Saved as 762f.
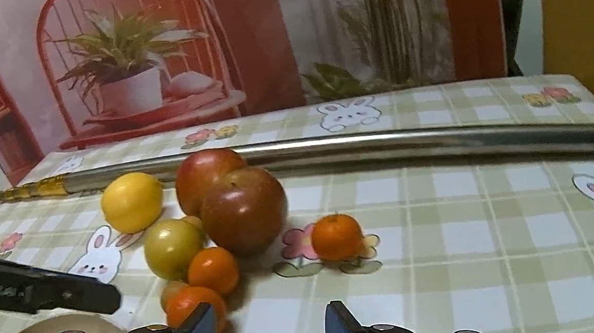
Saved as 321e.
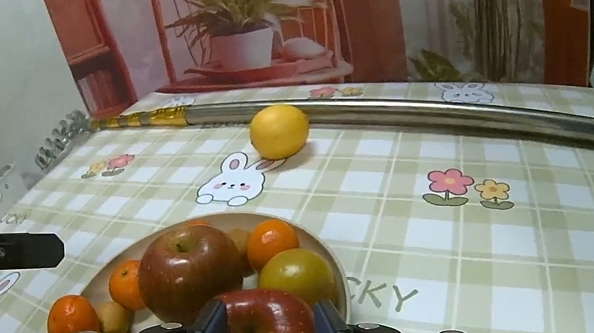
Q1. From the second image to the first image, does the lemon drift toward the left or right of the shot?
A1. left

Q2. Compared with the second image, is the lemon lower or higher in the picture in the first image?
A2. lower

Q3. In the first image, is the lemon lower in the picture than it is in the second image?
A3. yes

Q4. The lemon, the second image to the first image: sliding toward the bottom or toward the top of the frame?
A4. toward the bottom

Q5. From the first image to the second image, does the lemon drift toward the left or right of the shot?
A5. right

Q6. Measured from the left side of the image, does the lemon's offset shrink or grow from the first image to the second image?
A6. grow

